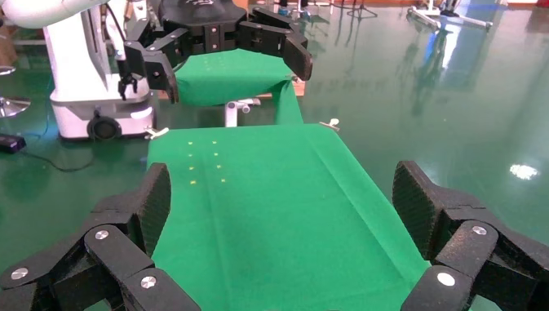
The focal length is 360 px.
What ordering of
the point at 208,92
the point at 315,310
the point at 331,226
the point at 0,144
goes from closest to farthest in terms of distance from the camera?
the point at 315,310 → the point at 331,226 → the point at 208,92 → the point at 0,144

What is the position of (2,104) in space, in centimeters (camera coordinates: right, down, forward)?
(-187.0, -34.7, 234.1)

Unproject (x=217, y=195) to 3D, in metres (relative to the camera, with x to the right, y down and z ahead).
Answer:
(-0.133, 0.093, 0.824)

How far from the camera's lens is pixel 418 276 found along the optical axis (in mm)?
668

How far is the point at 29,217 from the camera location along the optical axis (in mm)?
1528

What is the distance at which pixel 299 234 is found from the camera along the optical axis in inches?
29.08

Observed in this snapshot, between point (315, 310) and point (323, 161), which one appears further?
point (323, 161)

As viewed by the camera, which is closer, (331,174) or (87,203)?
(331,174)

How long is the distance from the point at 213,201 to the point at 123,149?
53.68 inches

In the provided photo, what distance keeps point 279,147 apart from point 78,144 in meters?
1.516

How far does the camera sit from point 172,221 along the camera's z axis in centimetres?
74.0

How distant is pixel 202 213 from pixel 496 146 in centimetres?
204.4

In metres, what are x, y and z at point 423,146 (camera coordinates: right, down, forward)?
(0.891, -0.054, 2.160)

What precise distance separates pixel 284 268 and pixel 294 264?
0.023 m

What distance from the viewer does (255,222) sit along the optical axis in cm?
76.0

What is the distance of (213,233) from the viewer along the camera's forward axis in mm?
724

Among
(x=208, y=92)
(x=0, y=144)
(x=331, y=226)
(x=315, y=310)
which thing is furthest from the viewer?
(x=0, y=144)

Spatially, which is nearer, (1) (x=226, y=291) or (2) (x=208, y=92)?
(1) (x=226, y=291)

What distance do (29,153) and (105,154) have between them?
443 mm

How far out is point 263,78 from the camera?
1.408 metres

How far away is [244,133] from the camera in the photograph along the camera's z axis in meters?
1.067

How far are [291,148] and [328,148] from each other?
104 millimetres

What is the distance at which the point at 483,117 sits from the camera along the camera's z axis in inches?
96.68
